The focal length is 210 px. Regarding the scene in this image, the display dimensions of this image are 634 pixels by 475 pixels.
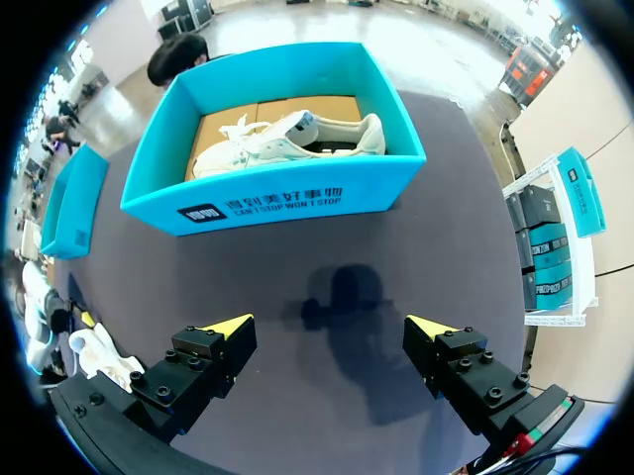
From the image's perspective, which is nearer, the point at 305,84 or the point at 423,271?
the point at 423,271

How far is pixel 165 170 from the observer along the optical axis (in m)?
0.25

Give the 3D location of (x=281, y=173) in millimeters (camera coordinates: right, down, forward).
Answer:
(-46, -65, 183)

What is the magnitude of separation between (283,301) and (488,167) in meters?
0.52

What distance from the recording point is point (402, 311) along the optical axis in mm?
288

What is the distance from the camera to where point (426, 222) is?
1.053 ft

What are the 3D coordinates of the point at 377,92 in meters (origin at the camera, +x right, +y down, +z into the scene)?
(0.071, -0.230, 0.251)

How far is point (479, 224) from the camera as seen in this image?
0.33 meters

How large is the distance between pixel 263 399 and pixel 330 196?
1.046ft

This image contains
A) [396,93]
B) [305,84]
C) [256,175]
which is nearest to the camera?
[256,175]

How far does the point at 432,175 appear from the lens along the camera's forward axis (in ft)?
1.12

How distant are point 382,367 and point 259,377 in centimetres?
18.9

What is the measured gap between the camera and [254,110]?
351 mm

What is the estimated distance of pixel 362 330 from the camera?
281 millimetres

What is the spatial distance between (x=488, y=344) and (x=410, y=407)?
0.19 m

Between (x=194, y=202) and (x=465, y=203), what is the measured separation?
1.428 ft

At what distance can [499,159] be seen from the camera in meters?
1.38

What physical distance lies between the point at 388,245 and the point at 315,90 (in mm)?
348

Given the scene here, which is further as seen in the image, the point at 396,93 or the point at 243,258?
the point at 243,258

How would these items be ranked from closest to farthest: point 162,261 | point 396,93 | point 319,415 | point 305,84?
point 396,93 → point 319,415 → point 162,261 → point 305,84

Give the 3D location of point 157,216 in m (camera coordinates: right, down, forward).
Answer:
(-0.233, -0.037, 0.205)

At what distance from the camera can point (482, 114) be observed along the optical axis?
5.052 ft

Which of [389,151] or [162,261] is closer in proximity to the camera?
[389,151]
